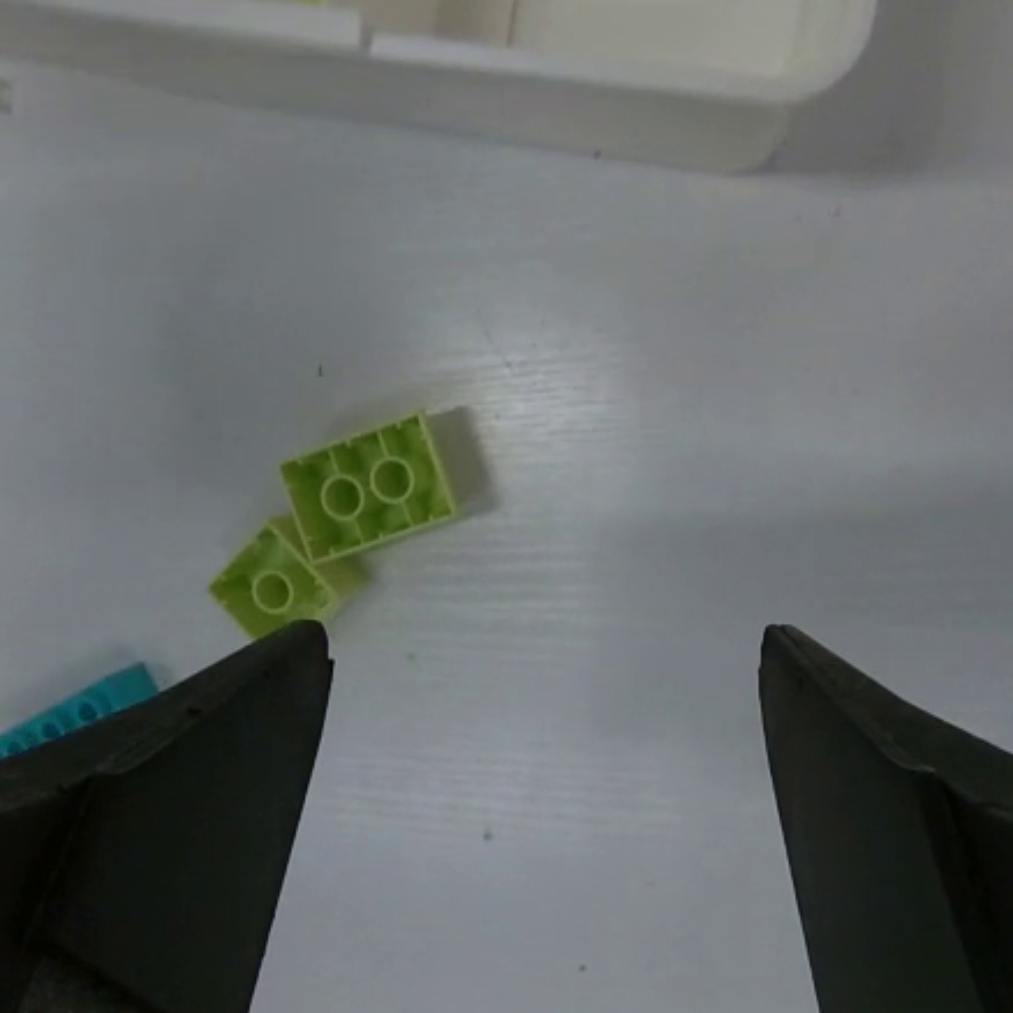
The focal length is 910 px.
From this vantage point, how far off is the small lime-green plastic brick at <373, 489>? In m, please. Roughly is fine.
0.25m.
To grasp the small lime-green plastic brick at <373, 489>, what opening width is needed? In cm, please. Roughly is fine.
4cm.
